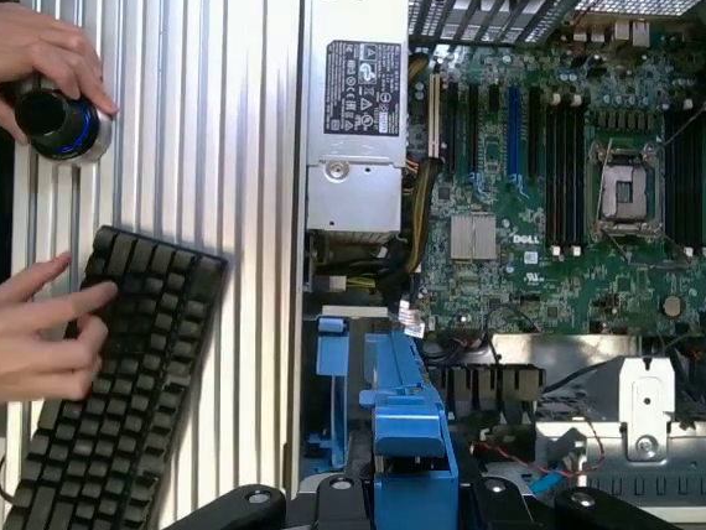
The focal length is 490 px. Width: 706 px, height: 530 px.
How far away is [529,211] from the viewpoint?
1.567ft

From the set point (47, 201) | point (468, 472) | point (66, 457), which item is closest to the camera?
point (468, 472)

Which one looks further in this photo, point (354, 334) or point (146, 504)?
point (146, 504)

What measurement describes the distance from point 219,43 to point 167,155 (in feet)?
0.412

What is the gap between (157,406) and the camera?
1.495 feet

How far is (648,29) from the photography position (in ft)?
1.497

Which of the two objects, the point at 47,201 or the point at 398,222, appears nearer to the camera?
the point at 398,222

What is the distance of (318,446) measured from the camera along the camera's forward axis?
1.207 feet

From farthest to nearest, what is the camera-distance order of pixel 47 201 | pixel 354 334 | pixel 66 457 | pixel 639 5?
pixel 47 201 → pixel 66 457 → pixel 639 5 → pixel 354 334

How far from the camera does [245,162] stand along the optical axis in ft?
1.628

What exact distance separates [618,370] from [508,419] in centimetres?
10.3

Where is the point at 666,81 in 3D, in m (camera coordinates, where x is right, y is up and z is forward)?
(0.323, 0.189, 0.484)

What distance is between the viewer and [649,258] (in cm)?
48.0

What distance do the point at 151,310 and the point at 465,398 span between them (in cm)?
29.3

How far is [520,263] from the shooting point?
0.477 meters

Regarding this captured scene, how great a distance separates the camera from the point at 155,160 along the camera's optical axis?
0.495 meters

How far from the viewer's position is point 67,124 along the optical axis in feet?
1.458

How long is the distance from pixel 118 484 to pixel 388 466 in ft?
1.437

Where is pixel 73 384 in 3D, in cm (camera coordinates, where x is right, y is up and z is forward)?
(-22.6, -9.7, 40.0)

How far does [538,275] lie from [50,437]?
0.489 metres

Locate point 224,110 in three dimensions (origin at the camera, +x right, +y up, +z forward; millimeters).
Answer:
(-130, 157, 496)

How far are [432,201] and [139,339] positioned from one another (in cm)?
30.7

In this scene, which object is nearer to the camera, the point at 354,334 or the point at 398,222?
the point at 398,222
